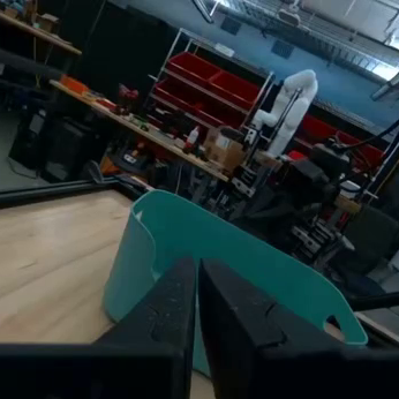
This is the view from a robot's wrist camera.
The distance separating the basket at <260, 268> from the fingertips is 429 millimetres.
